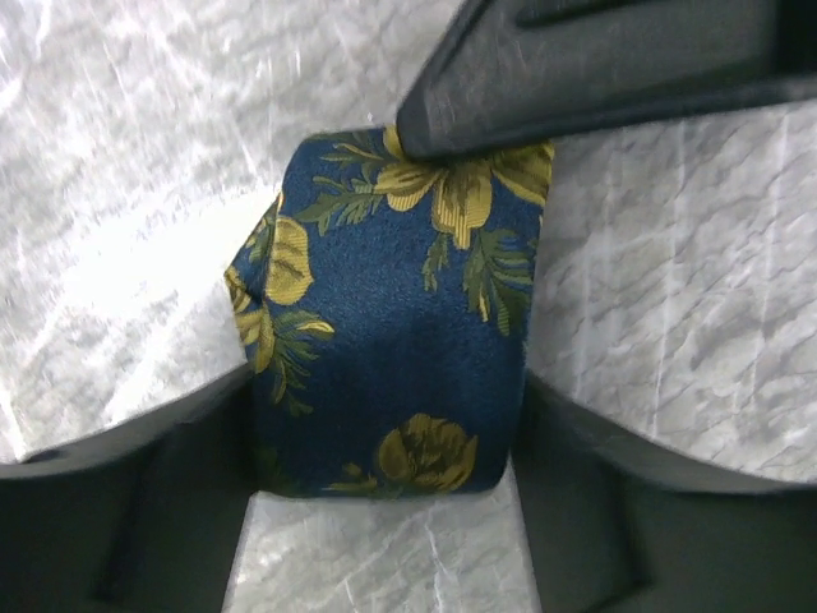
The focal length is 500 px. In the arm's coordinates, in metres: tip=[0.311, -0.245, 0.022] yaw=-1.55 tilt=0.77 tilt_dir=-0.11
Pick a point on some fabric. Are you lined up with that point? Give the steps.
Fabric: at (381, 280)
Going straight down, the gripper lands at: (387, 369)
Gap right in the picture: about -0.004 m
Gap up in the picture: about 0.029 m
Picture right, in the arm's axes = (cos(yaw), sin(yaw)) = (cos(-1.55), sin(-1.55)) = (0.021, -1.000)
Picture up, in the arm's axes = (-sin(yaw), cos(yaw)) = (1.000, 0.021)
Move = gap right * picture right + gap up * picture up = -0.004 * (0.021, -1.000) + 0.029 * (1.000, 0.021) = (0.029, 0.005) m
New position = tip + move = (0.311, -0.245) + (0.029, 0.005) = (0.340, -0.240) m
Distance to move = sqrt(0.029^2 + 0.005^2) = 0.029 m
Lined up (within 0.02 m)? 0.029 >= 0.02, so no
